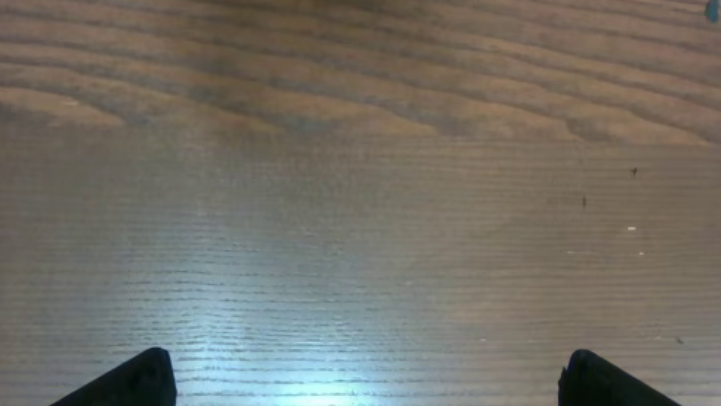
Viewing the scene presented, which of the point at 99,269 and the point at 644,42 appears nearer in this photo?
the point at 99,269

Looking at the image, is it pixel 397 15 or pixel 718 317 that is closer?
pixel 397 15

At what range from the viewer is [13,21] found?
0.221 metres

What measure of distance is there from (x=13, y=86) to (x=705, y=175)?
1.288 feet

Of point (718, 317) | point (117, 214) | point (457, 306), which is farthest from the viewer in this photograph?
point (718, 317)

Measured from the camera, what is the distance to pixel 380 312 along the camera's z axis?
26.5cm

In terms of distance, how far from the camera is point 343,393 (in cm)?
26.6

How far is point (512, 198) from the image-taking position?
273 millimetres

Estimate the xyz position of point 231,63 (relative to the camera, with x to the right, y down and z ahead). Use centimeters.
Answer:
(-6.5, -7.1, 24.0)

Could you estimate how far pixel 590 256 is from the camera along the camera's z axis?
28.6 cm

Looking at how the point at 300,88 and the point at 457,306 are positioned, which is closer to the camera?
the point at 300,88

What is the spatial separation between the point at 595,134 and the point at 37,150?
301 mm

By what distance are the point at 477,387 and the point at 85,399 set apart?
0.824 feet

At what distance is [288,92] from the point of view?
246 millimetres

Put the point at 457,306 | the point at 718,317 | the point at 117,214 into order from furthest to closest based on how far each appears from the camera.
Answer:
the point at 718,317 > the point at 457,306 > the point at 117,214

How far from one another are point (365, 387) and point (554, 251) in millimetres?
138

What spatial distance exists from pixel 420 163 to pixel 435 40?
2.66 inches

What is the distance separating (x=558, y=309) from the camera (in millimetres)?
285

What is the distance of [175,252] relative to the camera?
0.797 ft

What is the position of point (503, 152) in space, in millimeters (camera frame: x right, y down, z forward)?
(82, -29, 270)

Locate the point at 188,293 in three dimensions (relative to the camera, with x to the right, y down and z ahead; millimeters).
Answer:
(-90, 47, 246)

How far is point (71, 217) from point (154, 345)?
7.7 cm

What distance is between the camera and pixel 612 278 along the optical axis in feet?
0.952
